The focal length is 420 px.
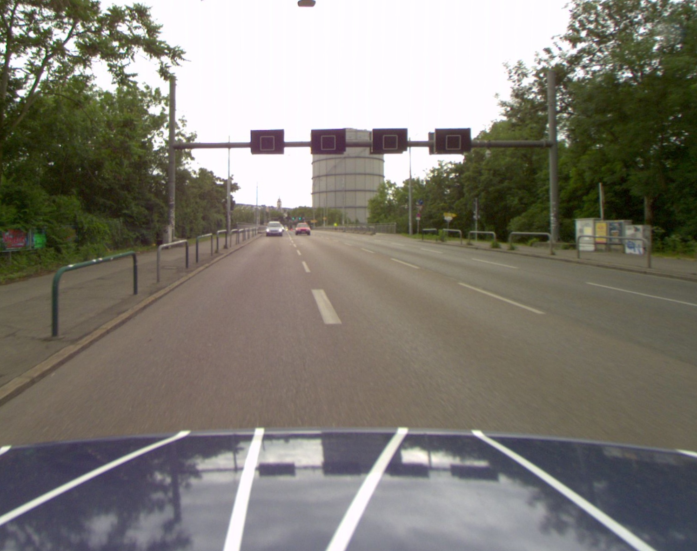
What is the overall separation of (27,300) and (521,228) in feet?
88.8

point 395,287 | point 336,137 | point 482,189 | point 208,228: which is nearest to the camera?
point 395,287

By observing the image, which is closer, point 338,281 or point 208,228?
point 338,281

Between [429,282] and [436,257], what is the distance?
8.04 m

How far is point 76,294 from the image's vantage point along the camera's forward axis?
26.9 ft

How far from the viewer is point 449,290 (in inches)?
405

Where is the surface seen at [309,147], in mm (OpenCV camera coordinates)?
(-2129, -6718, 21712)

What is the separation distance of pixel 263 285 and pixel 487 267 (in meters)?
8.48

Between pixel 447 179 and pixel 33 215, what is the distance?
4816cm

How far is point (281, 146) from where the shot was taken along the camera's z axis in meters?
21.0

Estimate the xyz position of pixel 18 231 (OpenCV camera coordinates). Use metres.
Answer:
(-9.48, -1.16, 10.50)

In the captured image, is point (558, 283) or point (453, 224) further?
point (453, 224)

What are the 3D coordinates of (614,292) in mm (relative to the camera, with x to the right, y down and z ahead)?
(5875, 264, 11373)

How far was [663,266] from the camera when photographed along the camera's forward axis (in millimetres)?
16300

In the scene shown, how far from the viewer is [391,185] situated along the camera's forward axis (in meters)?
68.4

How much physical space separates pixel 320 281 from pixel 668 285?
9035 millimetres

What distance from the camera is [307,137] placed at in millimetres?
21253

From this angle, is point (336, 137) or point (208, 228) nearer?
point (336, 137)

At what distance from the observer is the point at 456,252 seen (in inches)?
918

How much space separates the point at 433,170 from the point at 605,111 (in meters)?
32.8

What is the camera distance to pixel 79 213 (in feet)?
47.7

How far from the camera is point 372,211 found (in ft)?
225

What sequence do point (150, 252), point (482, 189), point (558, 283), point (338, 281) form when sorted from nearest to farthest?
point (338, 281), point (558, 283), point (150, 252), point (482, 189)
